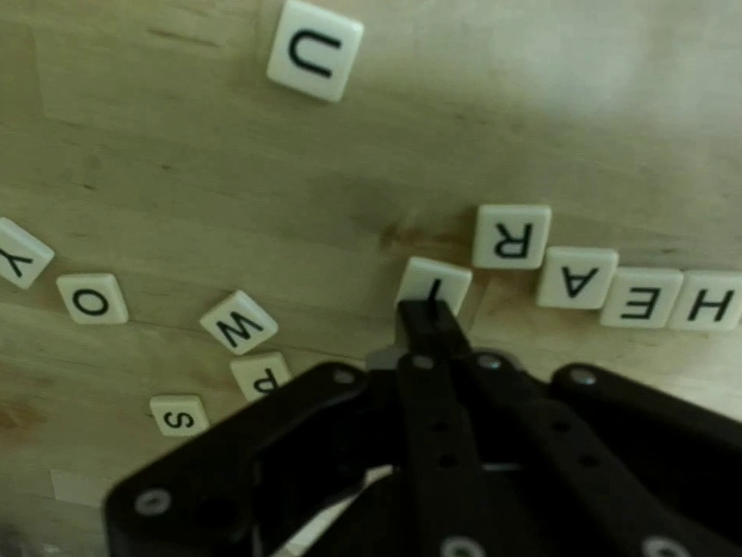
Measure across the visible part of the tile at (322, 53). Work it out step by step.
Physical size ≈ 1.9 cm
Edge pixels: (275, 37), (352, 63)
Apparent size = sqrt((352 - 275)^2 + (63 - 37)^2) = 81 px
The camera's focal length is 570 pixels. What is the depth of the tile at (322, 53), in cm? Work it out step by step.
Distance = focal length * physical size / apparent size = 570 * 1.9 / 81 = 13.4 cm
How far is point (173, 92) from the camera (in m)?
0.144
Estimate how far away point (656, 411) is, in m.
0.108
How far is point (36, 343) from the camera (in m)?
0.204
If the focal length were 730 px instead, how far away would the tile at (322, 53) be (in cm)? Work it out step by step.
Distance = focal length * physical size / apparent size = 730 * 1.9 / 81 = 17.1 cm
